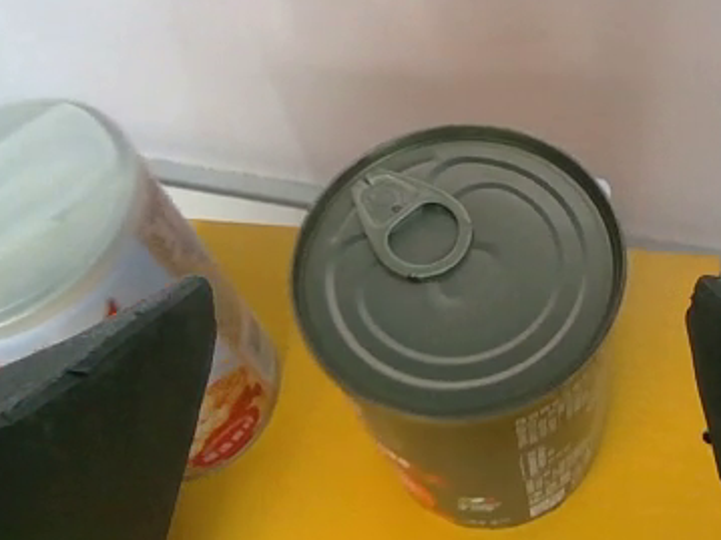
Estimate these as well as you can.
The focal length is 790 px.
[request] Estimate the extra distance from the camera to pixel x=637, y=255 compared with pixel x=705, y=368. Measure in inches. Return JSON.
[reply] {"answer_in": 5.7}
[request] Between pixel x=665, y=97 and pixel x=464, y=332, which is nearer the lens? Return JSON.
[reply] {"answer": "pixel x=464, y=332"}
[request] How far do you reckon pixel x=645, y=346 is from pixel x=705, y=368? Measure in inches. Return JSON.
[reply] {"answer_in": 5.2}
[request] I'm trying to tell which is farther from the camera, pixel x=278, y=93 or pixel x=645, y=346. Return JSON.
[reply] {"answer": "pixel x=278, y=93"}
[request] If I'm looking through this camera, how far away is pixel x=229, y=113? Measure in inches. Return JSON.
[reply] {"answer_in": 28.3}
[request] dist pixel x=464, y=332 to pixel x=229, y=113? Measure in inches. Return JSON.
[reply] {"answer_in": 23.3}
